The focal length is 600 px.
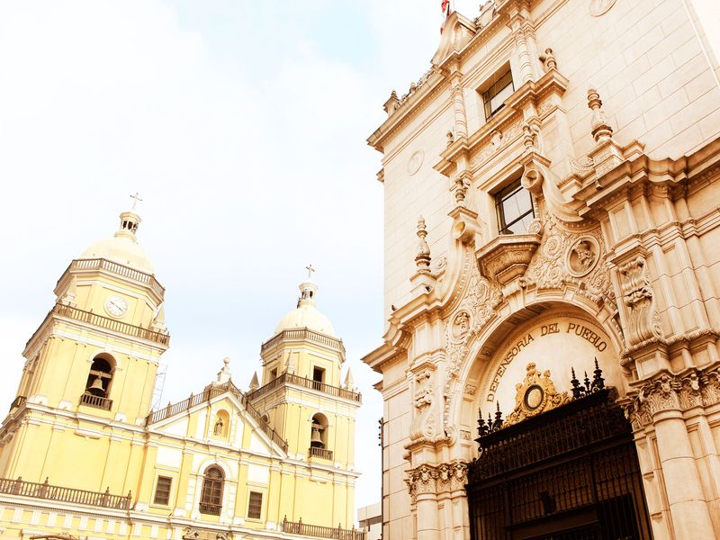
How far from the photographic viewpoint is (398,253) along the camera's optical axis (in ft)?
55.3

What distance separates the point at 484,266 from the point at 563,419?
11.7 ft

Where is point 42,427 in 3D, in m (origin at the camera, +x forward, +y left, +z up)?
(29.36, 15.61, -7.77)

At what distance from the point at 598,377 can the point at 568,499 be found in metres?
2.08

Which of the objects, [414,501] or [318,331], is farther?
[318,331]

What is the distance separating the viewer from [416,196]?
17.0m

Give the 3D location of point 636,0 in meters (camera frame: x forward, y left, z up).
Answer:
(12.12, -5.62, 5.48)

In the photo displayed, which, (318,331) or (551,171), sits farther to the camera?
(318,331)

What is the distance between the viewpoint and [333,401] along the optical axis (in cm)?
4197

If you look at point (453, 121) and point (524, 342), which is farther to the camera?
point (453, 121)

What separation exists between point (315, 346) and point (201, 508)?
14.2 m

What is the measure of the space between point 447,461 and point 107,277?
95.0 feet

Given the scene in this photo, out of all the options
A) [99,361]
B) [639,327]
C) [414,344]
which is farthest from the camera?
[99,361]

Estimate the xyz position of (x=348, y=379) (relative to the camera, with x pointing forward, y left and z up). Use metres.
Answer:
(44.31, 0.84, -8.12)

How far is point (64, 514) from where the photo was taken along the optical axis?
1105 inches

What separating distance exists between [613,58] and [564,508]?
8.77m

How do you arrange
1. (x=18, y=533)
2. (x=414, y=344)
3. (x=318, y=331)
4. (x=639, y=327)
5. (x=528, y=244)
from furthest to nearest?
1. (x=318, y=331)
2. (x=18, y=533)
3. (x=414, y=344)
4. (x=528, y=244)
5. (x=639, y=327)

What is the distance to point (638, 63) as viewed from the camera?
11.5 m

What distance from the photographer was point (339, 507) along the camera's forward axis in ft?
127

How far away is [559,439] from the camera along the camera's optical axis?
398 inches

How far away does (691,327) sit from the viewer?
8359 mm

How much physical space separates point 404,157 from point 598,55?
6.92 metres

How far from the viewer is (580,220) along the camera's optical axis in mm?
10742
